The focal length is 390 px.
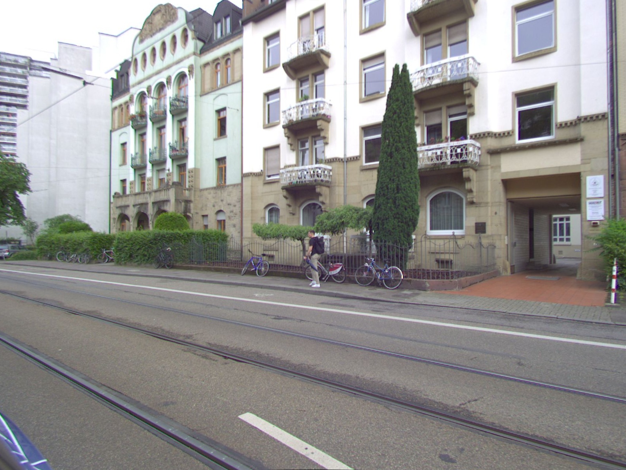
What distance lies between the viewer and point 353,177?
68.1 feet

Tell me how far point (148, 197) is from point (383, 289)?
77.5ft

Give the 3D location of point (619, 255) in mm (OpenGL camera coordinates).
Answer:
(8760, -560, -11065)

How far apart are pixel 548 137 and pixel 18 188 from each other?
163 ft

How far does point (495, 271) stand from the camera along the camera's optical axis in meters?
15.4

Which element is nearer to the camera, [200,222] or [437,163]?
[437,163]

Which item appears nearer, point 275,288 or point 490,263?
point 275,288

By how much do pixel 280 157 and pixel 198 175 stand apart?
8.36 metres

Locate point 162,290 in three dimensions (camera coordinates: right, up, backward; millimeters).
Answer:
(-4823, -1725, -12551)

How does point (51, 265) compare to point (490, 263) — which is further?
point (51, 265)

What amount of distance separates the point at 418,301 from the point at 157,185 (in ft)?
92.3

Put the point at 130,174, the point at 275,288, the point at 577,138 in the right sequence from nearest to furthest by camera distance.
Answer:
the point at 275,288 < the point at 577,138 < the point at 130,174

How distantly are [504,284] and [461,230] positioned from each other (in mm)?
4625

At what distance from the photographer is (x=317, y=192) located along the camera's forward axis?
68.0 ft

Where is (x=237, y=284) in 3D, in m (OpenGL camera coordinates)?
(-2.67, -1.70, -13.93)

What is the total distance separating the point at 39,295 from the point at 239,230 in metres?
15.6

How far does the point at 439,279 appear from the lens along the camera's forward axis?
39.3 ft

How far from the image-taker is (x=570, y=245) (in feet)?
115

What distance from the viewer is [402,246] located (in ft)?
42.5

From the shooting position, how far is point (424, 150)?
16.6 meters

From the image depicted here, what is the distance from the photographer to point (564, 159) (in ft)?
47.4

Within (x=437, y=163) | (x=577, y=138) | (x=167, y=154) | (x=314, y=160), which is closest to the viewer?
(x=577, y=138)

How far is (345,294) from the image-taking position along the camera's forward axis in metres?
11.4
